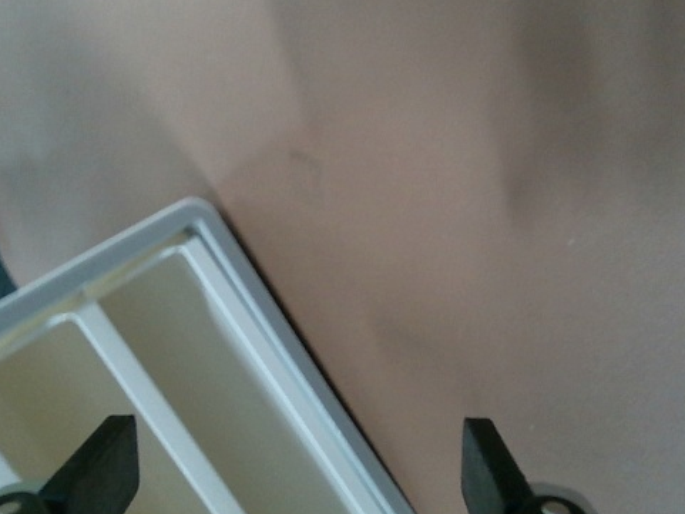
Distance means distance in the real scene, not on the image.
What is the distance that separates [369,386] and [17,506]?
215 millimetres

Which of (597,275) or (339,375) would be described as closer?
(597,275)

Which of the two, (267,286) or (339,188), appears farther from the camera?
(267,286)

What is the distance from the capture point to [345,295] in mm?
281

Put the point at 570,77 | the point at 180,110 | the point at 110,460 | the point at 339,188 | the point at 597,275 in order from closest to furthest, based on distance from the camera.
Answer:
the point at 110,460, the point at 570,77, the point at 597,275, the point at 339,188, the point at 180,110

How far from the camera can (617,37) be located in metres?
0.154

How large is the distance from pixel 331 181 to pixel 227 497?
160 millimetres

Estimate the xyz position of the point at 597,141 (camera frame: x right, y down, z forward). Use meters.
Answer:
(0.079, -0.036, 0.171)

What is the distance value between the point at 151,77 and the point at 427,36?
171 millimetres

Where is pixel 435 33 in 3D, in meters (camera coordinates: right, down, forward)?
(0.032, -0.076, 0.186)

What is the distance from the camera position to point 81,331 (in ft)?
0.843

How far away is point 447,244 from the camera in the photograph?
22.6cm

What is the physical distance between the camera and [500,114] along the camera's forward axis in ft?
0.610

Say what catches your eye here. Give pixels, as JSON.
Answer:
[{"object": "cabinet", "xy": [160, 362]}]

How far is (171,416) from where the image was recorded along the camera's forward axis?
266mm

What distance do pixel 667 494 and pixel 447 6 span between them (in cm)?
20.2

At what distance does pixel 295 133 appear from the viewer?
0.248m

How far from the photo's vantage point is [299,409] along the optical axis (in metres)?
0.318
